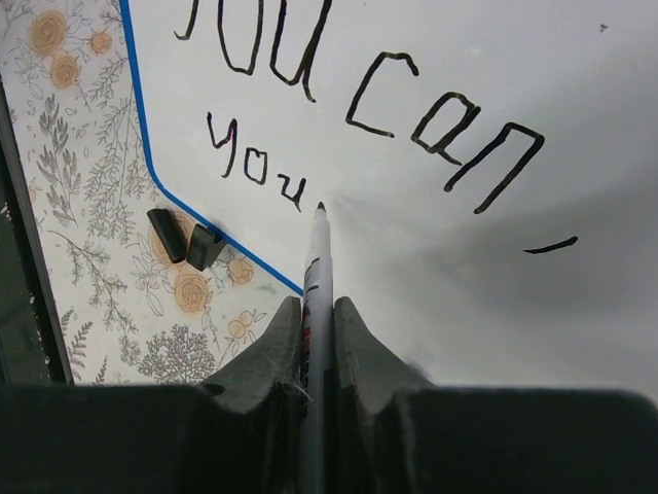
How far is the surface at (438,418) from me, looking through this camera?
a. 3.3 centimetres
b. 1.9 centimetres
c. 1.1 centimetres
a. 3.3 centimetres
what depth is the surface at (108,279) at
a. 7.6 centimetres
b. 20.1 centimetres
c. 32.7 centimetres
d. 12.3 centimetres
c. 32.7 centimetres
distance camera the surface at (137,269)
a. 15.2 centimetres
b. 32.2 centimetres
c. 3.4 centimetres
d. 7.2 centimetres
b. 32.2 centimetres
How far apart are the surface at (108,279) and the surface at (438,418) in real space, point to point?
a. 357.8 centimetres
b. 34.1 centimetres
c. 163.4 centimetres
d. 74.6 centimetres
b. 34.1 centimetres
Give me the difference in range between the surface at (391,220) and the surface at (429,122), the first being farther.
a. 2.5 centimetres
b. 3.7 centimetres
b. 3.7 centimetres
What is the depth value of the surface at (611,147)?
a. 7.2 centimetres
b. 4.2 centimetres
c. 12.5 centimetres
c. 12.5 centimetres
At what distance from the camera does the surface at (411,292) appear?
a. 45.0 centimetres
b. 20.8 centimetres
b. 20.8 centimetres
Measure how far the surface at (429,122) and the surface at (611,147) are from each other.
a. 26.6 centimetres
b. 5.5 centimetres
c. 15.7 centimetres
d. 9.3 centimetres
b. 5.5 centimetres
